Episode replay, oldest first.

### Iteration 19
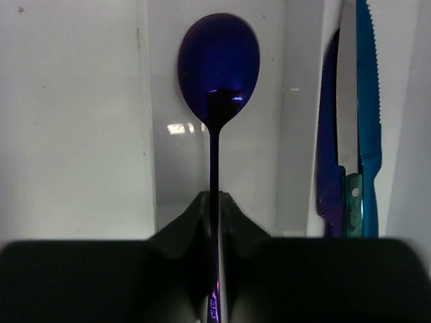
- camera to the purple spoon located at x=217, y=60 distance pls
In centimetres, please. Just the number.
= 12.0
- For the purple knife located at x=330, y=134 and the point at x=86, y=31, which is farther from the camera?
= purple knife located at x=330, y=134

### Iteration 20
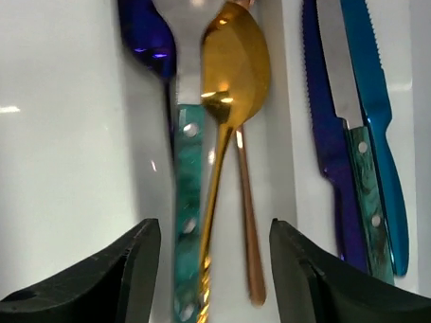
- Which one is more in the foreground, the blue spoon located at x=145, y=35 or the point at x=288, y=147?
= blue spoon located at x=145, y=35
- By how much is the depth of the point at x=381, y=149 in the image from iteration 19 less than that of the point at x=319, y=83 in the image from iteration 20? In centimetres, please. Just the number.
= 2.9
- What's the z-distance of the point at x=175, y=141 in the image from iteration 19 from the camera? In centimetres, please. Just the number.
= 14.0

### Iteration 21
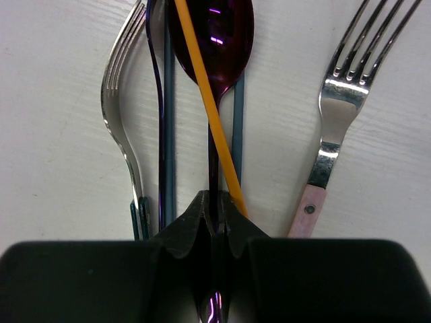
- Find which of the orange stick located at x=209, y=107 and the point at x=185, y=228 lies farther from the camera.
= orange stick located at x=209, y=107

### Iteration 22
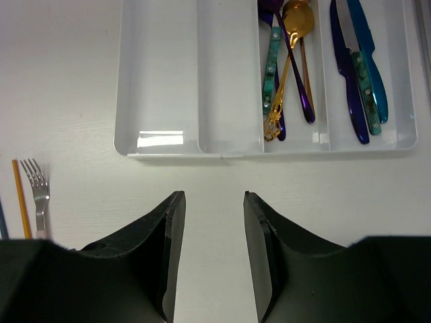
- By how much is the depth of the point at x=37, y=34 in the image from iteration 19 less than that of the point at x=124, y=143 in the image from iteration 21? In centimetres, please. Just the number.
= 3.3
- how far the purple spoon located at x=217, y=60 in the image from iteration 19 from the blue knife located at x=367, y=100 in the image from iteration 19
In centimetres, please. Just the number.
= 10.9
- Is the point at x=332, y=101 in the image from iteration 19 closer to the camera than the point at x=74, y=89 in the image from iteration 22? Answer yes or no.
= Yes
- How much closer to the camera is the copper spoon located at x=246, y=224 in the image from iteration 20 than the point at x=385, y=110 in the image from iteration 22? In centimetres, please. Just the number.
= 13.3
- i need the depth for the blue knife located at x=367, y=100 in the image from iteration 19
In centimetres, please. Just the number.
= 17.0
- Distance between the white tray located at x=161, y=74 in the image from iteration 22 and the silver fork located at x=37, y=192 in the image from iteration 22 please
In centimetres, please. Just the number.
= 24.2
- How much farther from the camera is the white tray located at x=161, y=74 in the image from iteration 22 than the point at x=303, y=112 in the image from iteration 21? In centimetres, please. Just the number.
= 23.6
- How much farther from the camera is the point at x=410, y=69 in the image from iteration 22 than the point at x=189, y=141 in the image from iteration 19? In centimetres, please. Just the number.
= 19.3
